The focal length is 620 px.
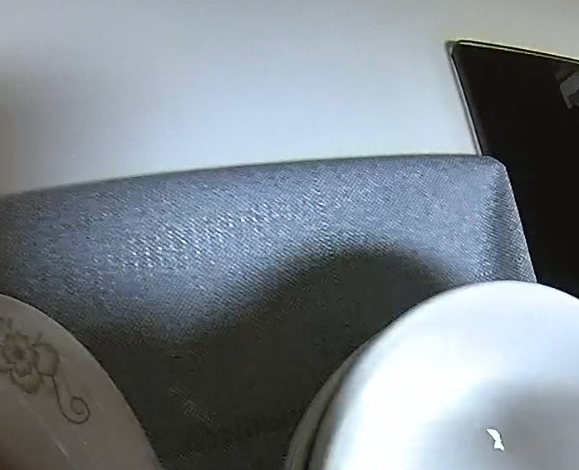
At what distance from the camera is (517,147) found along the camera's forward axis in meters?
0.26

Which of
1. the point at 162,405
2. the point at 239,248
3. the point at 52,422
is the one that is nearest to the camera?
the point at 52,422

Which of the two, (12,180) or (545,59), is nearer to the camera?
(12,180)

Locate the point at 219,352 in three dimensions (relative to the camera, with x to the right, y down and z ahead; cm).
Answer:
(-2.2, 3.6, 19.1)

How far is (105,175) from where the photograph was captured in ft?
0.68

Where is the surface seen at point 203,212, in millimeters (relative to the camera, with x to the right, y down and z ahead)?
(-28, -8, 206)

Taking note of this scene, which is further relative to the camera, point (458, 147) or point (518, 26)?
point (518, 26)

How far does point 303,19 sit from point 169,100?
0.235 feet

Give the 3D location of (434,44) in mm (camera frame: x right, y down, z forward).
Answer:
(64, -88, 271)

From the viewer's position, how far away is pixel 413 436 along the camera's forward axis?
154 mm

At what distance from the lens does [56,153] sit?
20.7 cm

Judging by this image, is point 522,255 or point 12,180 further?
point 522,255

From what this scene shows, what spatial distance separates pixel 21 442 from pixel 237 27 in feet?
0.58

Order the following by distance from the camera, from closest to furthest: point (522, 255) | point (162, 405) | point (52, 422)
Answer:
1. point (52, 422)
2. point (162, 405)
3. point (522, 255)

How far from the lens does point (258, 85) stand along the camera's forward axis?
0.24 metres

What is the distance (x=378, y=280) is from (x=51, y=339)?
111 mm

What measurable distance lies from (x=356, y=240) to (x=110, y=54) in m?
0.12

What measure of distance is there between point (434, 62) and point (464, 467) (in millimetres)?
179

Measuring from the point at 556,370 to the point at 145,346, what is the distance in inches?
4.71

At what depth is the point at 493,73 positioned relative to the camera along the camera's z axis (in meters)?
0.27

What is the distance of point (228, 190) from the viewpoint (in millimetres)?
211

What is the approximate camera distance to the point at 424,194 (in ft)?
0.75

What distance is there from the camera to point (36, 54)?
8.68 inches
